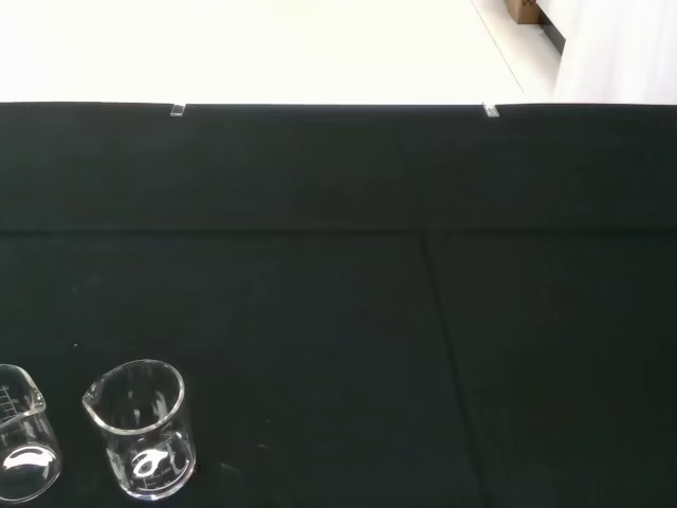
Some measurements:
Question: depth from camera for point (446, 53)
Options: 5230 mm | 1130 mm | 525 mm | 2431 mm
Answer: 2431 mm

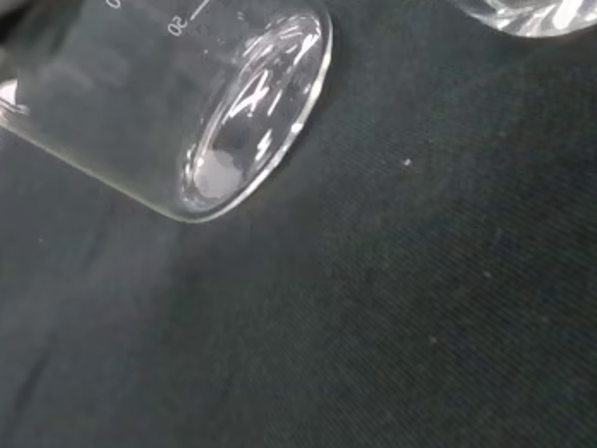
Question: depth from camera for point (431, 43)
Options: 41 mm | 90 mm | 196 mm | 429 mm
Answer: 196 mm

